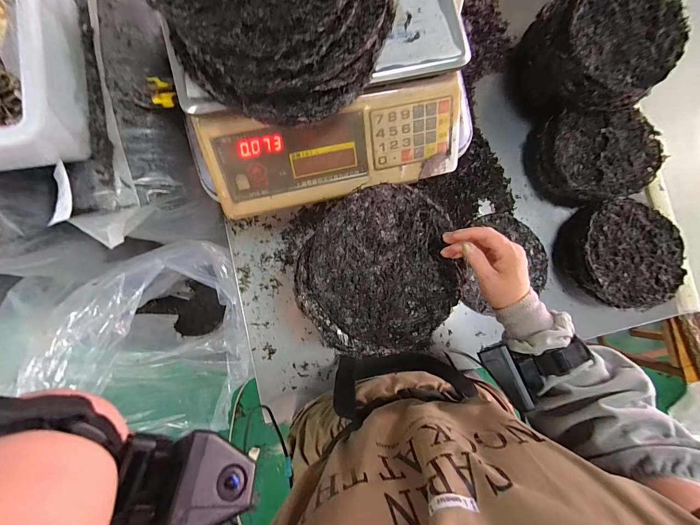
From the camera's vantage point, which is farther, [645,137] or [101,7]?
[645,137]

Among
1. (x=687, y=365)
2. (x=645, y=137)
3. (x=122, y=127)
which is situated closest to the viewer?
(x=122, y=127)

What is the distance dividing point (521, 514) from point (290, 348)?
1.485 ft

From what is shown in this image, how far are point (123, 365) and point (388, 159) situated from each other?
0.806 metres

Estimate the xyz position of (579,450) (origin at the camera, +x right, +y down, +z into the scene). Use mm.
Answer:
(217, 177, 290)

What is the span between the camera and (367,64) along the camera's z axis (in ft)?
0.995

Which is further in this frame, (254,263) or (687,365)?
(687,365)

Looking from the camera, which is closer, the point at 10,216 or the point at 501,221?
the point at 10,216

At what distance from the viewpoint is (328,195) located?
41.6 centimetres

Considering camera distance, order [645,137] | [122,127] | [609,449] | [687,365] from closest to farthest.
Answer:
[609,449], [122,127], [645,137], [687,365]

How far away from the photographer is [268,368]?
0.568 m

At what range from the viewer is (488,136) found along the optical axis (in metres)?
0.643

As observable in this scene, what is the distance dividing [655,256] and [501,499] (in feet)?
2.049

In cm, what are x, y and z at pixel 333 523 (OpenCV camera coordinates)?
(-1.0, 15.9, 18.7)

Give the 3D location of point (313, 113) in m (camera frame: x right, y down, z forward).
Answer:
(-0.037, -0.150, 0.310)

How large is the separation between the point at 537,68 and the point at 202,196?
0.647m

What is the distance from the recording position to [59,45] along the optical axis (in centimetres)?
36.1

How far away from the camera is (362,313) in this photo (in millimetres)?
382

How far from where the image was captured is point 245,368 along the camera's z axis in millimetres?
653

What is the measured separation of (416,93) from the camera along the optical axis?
0.376 m

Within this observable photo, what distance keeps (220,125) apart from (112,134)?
174 millimetres

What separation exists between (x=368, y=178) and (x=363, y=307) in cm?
17.2

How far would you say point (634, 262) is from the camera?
559mm
